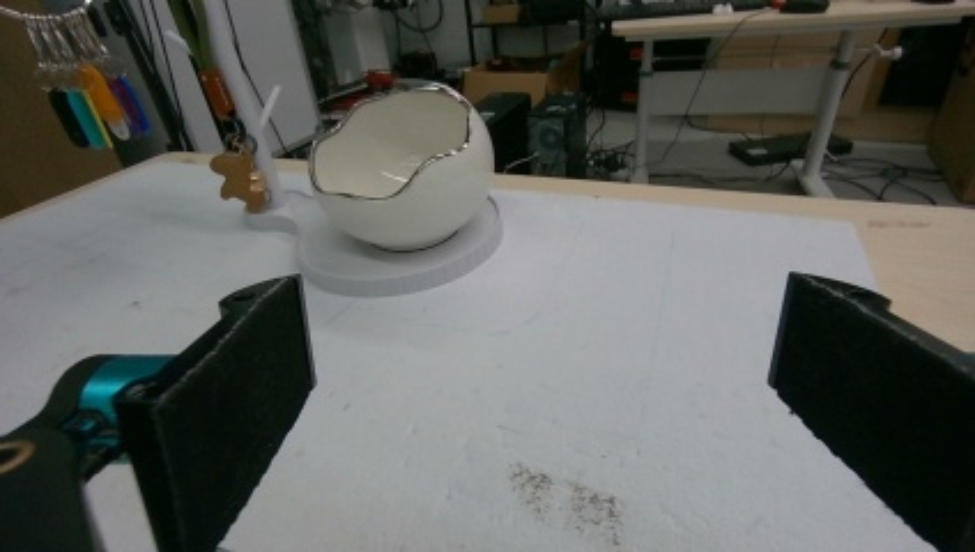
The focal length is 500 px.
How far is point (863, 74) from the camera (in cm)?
201.8
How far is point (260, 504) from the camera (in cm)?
22.4
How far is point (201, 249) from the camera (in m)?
0.438
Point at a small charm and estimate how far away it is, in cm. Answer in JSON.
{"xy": [231, 164], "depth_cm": 42.7}
